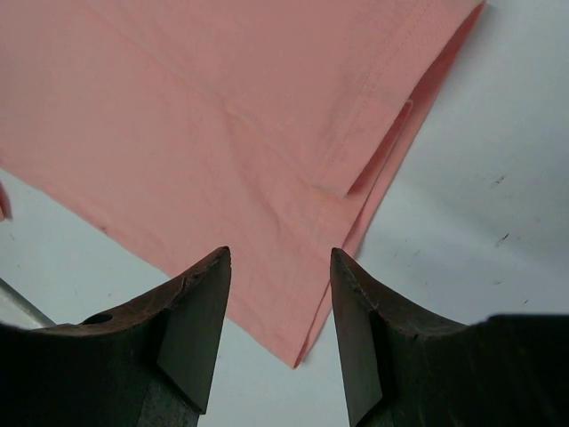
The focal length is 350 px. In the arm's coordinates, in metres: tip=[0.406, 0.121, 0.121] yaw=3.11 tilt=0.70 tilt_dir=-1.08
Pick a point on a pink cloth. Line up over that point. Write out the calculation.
Pink cloth: pixel (247, 124)
Where the gripper would land: (345, 199)
Error right in the image: about -0.074 m
Error up in the image: about 0.049 m
Image right, in the arm's axes = (cos(yaw), sin(yaw)) = (cos(3.11), sin(3.11)) = (-1.000, 0.032)
Image up, in the arm's axes = (-sin(yaw), cos(yaw)) = (-0.032, -1.000)
Move = error right * image right + error up * image up = -0.074 * (-1.000, 0.032) + 0.049 * (-0.032, -1.000) = (0.072, -0.051) m
Goal = tip + move = (0.406, 0.121) + (0.072, -0.051) = (0.478, 0.070) m
Length of the move = sqrt(0.072^2 + (-0.051)^2) = 0.088 m
Lined up already (within 0.02 m)? 0.088 >= 0.02, so no
